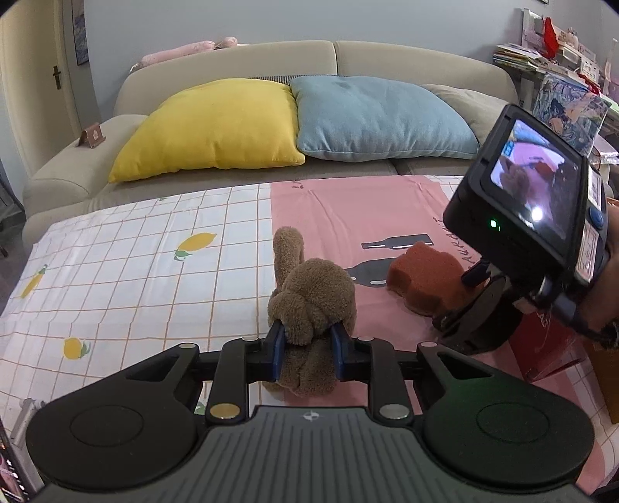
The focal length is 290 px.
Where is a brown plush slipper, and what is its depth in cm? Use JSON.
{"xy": [310, 298], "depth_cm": 12.8}
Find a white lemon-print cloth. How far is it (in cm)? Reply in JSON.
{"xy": [116, 271], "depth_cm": 34.0}
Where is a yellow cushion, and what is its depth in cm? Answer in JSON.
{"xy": [217, 124], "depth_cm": 50.5}
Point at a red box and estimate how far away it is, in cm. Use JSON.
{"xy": [549, 344], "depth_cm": 18.2}
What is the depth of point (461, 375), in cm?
7.8
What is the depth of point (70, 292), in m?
0.310
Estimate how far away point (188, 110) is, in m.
0.540
